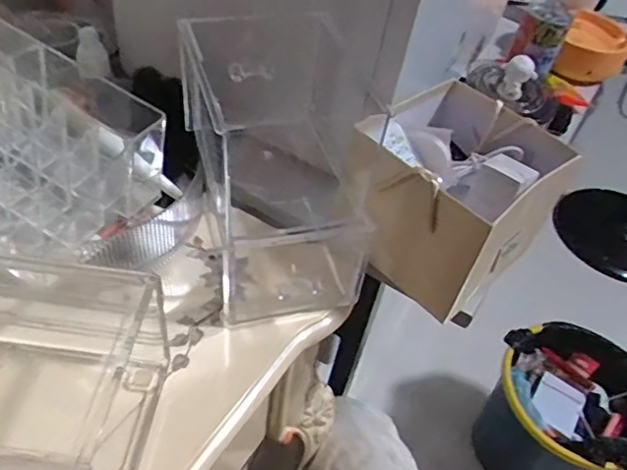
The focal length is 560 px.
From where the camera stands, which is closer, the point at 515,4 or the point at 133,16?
the point at 133,16

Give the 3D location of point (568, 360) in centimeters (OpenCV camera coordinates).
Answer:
(45.9, 22.6, 101.5)

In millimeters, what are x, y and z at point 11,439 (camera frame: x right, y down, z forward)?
(-190, 128, 355)

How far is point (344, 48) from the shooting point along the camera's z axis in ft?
1.443

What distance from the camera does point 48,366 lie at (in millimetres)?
390

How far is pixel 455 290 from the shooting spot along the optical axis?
43.4 centimetres

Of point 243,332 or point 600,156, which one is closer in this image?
point 243,332

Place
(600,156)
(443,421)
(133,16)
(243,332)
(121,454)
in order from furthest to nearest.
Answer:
(600,156), (443,421), (133,16), (243,332), (121,454)

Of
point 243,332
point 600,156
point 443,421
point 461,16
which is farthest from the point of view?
point 600,156

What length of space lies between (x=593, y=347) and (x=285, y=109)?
0.814m

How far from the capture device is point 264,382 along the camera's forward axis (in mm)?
426

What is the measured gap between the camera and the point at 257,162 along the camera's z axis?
0.514 meters

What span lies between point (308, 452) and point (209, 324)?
0.981 ft

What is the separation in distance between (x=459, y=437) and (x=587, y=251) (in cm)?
71.0

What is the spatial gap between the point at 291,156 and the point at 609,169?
1.305m

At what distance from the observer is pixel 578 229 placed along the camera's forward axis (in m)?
1.518

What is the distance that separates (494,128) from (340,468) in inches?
16.89

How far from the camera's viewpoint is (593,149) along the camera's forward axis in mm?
1403

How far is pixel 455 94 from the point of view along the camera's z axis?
1.623 feet

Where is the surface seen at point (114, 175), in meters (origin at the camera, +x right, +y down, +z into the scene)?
(-0.149, -0.045, 0.422)

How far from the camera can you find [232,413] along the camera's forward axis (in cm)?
41.1

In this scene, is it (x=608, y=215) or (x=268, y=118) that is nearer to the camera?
(x=268, y=118)

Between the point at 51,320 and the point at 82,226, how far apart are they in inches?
2.71
